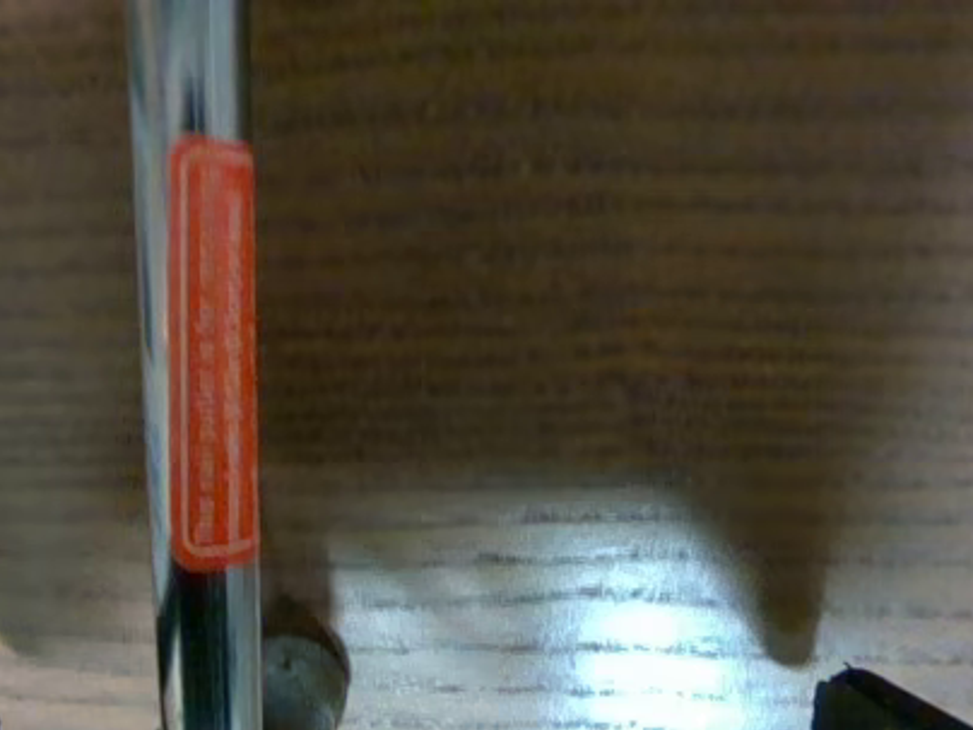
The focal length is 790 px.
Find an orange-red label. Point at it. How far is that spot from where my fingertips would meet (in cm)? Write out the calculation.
Where the fingertips would meet: at (419, 712), depth ≈ 9.5 cm
Orange-red label: at (210, 316), depth ≈ 6.2 cm
Ahead = object depth − fingertip depth = 6.2 − 9.5 = -3.3 cm
Right of the fingertips ≈ -1.6 cm
Down from the fingertips ≈ -4.3 cm
Straight-line distance = √(ahead² + right² + down²) = √((-3.3)² + (-1.6)² + (-4.3)²) = 5.7 cm
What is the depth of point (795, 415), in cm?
9.1
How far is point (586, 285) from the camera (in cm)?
8.7
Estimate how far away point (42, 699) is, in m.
0.113
